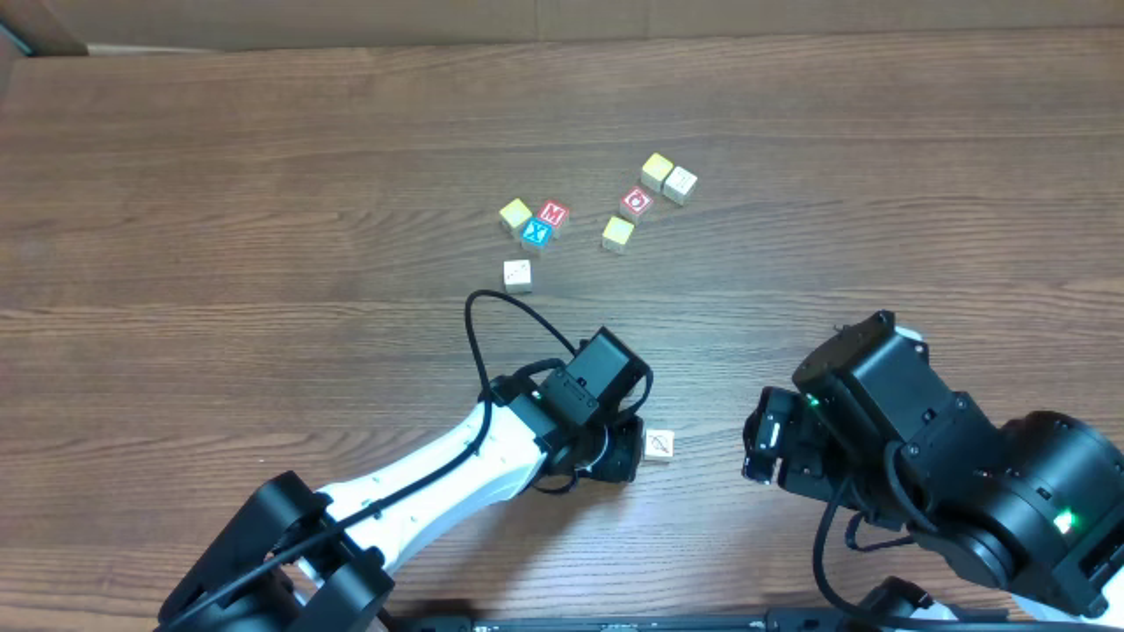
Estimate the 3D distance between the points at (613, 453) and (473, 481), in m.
0.26
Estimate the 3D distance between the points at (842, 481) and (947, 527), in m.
0.13
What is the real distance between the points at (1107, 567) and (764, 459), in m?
0.23
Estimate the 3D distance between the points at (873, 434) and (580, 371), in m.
0.28
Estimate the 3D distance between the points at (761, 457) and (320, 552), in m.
0.30
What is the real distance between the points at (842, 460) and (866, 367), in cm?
12.4
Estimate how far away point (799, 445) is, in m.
0.53
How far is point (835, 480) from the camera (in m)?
0.53
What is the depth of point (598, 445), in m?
0.73
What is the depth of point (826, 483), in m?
0.54
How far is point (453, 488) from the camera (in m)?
0.51
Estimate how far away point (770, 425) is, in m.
0.55
